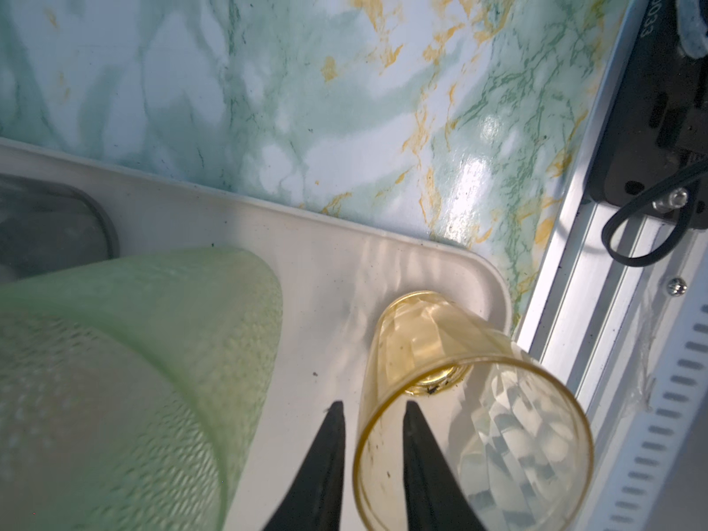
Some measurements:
**the depth at the metal rail at <573, 294> in cm? Say it as you would aloud.**
Sixteen centimetres

**I want to know how far the metal rail at <573, 294> is from pixel <581, 33>. (in cm) Say it as you would aloud.**
Twelve centimetres

**Along the viewing direction, how far away is pixel <404, 213> in cm? Say it as you would aloud.**
Fifteen centimetres

**Estimate the true distance between pixel <471, 130> and pixel <417, 207>. (in cm) Say it as you would aloud.**
Four centimetres

**How far back from the lens is pixel <609, 128> in cm? Say it as you would aloud.**
Fourteen centimetres

**Determine whether pixel <417, 207> is positioned at a distance of less than 23 centimetres from the camera. Answer yes or no.**
Yes

**Estimate the distance from the camera to pixel <581, 33>. (in cm) Say it as you would aloud.**
Thirteen centimetres

**Tell me the distance from the viewpoint to pixel <240, 145>. (in cm) Say it as you would aloud.**
Fourteen centimetres

